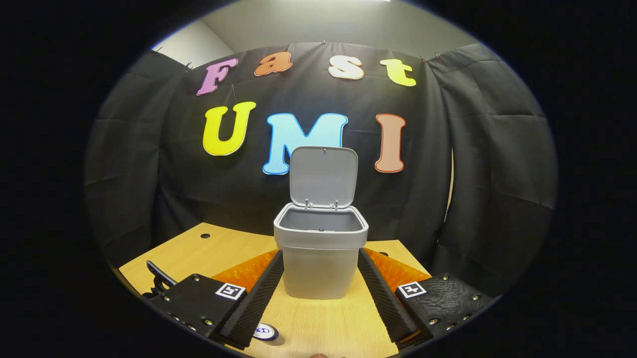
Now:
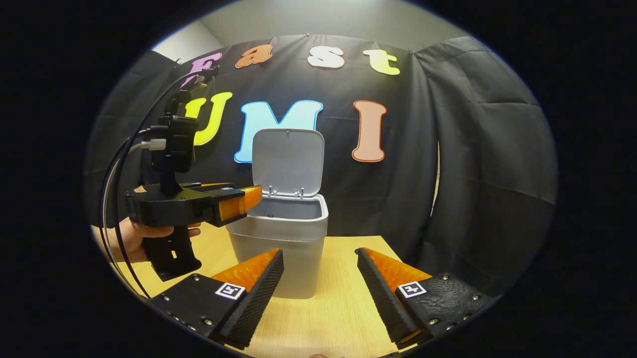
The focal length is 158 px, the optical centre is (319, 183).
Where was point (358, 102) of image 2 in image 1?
[379, 115]
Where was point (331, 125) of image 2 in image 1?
[356, 138]
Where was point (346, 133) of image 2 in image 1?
[369, 146]
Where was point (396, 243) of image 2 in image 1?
[413, 247]
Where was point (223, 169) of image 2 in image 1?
[251, 180]
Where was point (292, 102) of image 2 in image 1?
[317, 114]
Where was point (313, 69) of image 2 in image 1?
[334, 80]
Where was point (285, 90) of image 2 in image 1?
[310, 102]
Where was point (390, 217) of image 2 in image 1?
[408, 222]
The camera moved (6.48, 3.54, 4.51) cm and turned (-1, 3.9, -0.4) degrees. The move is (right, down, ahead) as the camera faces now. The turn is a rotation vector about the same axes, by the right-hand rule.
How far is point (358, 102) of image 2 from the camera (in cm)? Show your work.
In image 1: (379, 115)
Lens distortion: too large to triangulate
Estimated depth ≈ 55.7 cm
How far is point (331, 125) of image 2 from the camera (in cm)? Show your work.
In image 1: (356, 138)
Lens distortion: too large to triangulate
Estimated depth ≈ 57.0 cm
